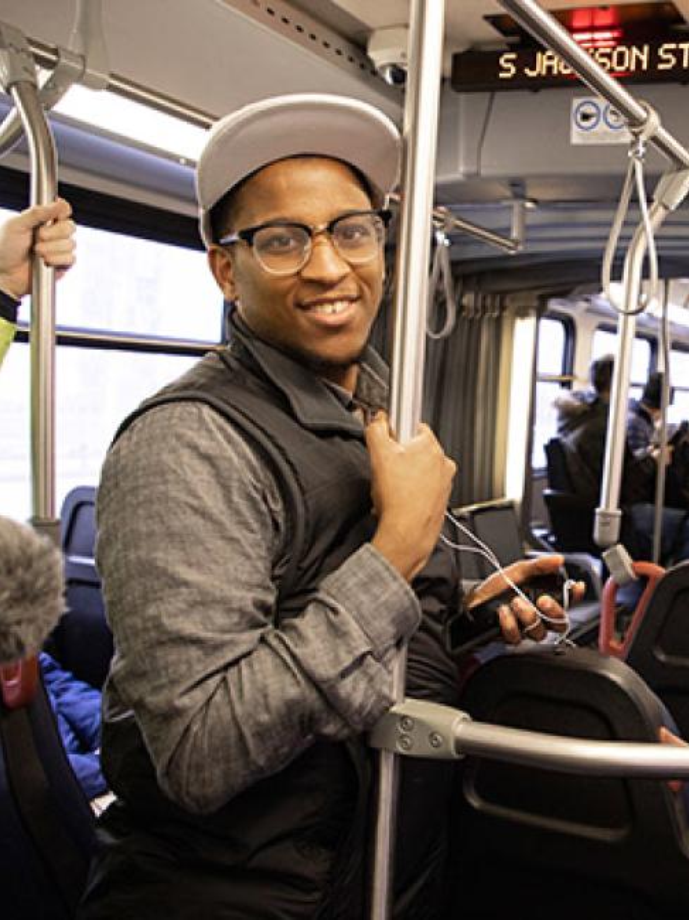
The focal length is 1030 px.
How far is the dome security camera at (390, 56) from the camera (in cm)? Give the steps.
Endpoints: (390, 26), (390, 86)
True span ~ 18.0 cm
Span in pixels = 86 - 26 = 60 px
Distance = focal length * true span / span in pixels = 1030 * 18.0 / 60 = 309.0 cm
